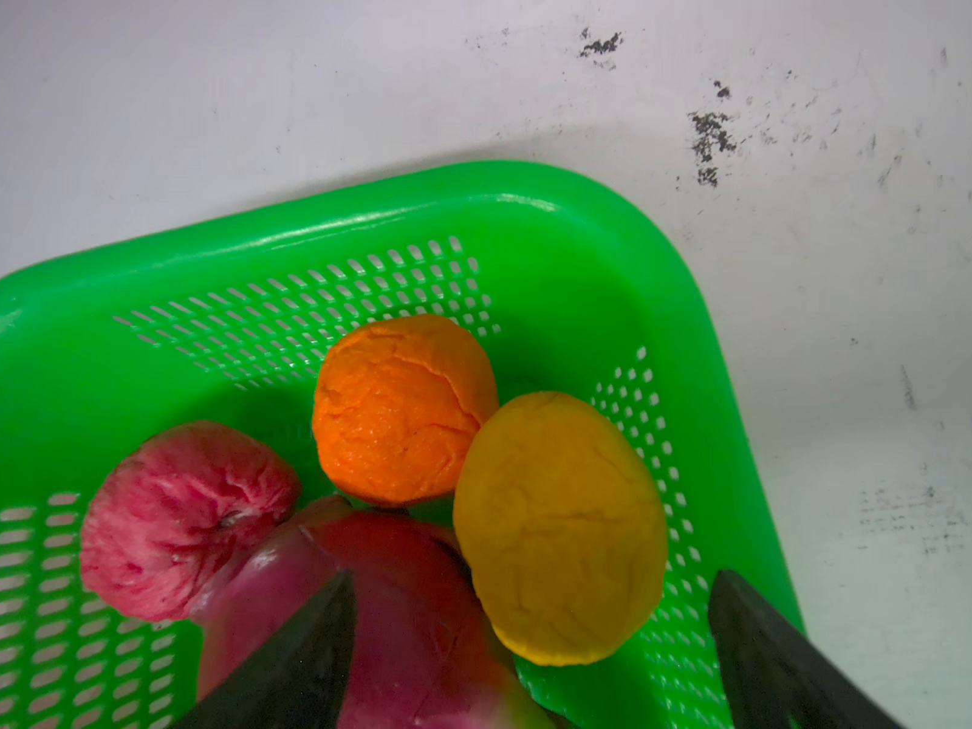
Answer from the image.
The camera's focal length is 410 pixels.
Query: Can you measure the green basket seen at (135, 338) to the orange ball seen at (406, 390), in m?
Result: Approx. 0.111 m
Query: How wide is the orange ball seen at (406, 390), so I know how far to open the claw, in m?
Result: Approx. 0.066 m
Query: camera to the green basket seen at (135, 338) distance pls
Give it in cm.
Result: Approx. 15.5 cm
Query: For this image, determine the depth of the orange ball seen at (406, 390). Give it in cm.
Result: Approx. 14.1 cm
